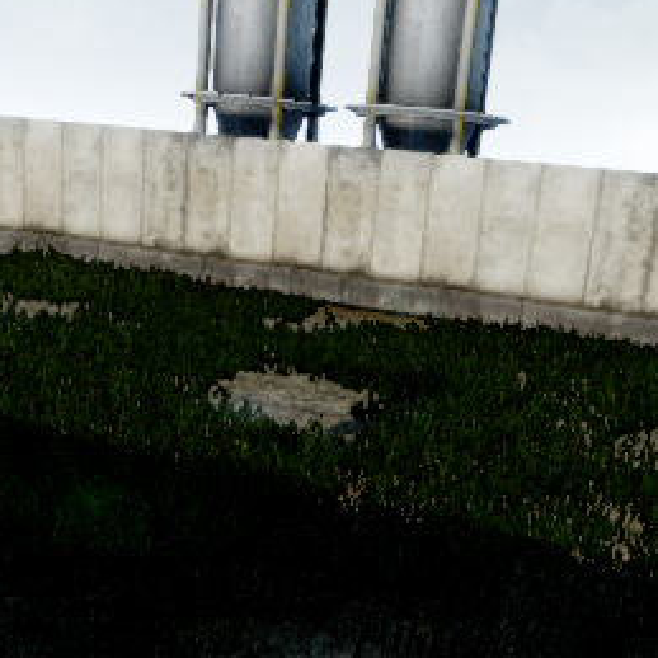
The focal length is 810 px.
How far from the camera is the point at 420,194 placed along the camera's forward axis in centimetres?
1846

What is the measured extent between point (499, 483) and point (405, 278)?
418 inches

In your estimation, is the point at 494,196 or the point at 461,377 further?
the point at 494,196

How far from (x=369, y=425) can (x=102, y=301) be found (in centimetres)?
805

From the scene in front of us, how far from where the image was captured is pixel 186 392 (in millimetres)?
11030

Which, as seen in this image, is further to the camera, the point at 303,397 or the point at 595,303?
the point at 595,303

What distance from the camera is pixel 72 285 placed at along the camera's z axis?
17.5 meters

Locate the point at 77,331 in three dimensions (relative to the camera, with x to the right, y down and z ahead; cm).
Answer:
(-426, 5, 1378)

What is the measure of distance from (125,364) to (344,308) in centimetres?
812

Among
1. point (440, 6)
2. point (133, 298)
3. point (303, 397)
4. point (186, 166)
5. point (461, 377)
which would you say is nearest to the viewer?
point (303, 397)

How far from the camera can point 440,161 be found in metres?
18.2

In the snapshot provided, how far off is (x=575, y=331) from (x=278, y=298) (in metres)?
6.65

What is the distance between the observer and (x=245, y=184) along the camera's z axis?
65.0 feet

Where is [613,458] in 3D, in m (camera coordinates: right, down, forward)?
(3.50, 1.60, 9.94)

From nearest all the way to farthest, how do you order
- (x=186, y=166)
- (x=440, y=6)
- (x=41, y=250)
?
(x=186, y=166)
(x=41, y=250)
(x=440, y=6)

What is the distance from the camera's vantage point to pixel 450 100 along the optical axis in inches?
954

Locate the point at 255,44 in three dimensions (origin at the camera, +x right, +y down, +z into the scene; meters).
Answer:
(-2.31, -8.85, 25.66)

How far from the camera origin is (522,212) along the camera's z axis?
17777mm

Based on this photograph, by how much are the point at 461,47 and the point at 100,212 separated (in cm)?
1116

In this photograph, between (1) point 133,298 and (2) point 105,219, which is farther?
(2) point 105,219

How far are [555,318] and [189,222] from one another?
30.2 feet

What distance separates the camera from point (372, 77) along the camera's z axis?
24.4 meters

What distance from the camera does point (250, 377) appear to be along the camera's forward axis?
12.9 meters
